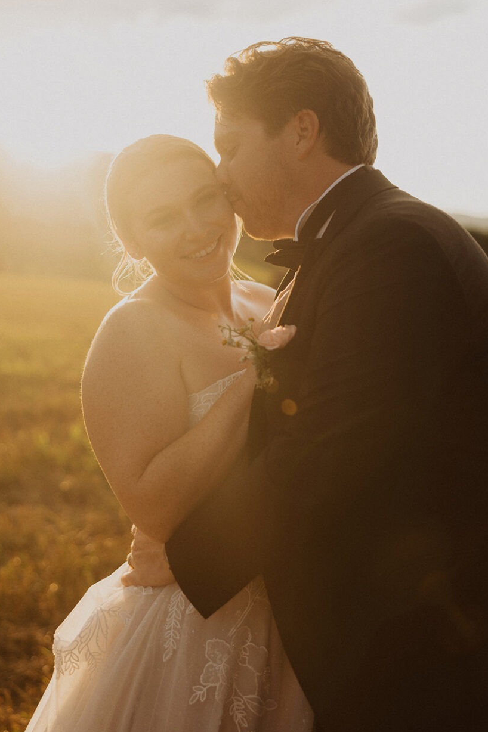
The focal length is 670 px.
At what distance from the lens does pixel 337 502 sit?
2.12 meters

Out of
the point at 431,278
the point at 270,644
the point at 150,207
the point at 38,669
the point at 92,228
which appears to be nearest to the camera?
the point at 431,278

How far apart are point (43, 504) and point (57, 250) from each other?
51135mm

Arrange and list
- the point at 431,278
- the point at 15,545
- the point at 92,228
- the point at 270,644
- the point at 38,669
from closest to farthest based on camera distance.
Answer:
the point at 431,278 < the point at 270,644 < the point at 38,669 < the point at 15,545 < the point at 92,228

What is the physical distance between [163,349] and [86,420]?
0.44 meters

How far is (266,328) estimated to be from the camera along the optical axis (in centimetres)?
285

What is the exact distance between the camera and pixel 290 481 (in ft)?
7.06

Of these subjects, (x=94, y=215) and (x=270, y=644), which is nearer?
(x=270, y=644)

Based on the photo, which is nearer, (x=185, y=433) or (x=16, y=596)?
(x=185, y=433)

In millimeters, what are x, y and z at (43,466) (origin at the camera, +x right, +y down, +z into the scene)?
(-2377, 1187, 7939)

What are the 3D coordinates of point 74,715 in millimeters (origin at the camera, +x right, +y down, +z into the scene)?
(-668, 1379, 2685)

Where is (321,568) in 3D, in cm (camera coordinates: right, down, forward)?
(26, 67, 226)

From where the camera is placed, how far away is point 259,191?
9.95 ft

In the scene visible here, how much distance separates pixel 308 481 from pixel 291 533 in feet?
0.80

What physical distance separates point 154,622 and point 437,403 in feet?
4.65

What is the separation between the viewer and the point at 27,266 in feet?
169

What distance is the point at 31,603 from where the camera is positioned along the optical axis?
16.7 feet

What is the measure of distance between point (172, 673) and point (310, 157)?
2165 mm

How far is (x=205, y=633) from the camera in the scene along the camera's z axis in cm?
260

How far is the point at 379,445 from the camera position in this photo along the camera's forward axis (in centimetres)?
209

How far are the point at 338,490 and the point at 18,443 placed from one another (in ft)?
23.2

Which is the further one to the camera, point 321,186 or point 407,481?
point 321,186

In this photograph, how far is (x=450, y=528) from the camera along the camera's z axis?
2264 mm
